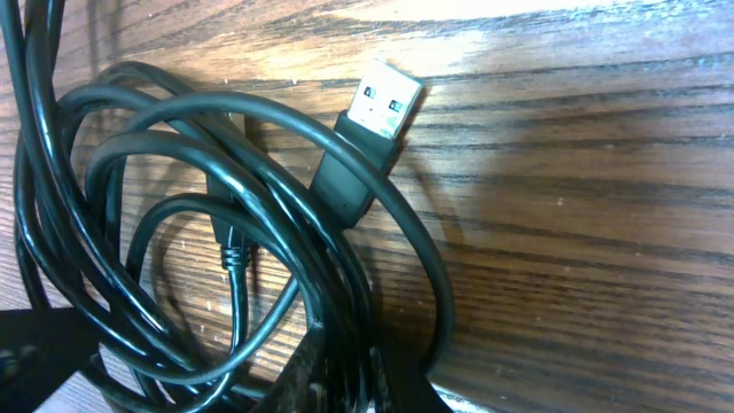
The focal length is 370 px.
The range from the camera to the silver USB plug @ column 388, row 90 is 3 in.
